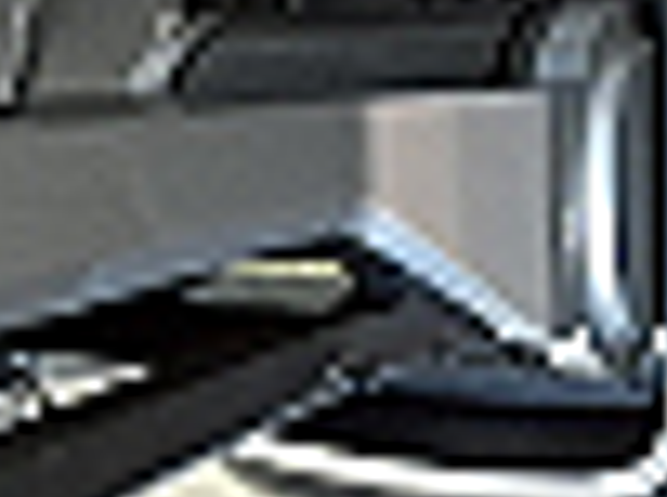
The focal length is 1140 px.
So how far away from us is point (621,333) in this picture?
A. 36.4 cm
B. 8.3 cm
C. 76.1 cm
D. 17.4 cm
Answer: A. 36.4 cm
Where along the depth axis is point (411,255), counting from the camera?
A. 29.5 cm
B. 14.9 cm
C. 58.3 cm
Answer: A. 29.5 cm
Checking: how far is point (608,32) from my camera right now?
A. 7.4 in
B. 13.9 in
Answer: B. 13.9 in
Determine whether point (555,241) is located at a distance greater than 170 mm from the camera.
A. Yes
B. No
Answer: A. Yes
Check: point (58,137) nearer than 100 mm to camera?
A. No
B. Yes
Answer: A. No
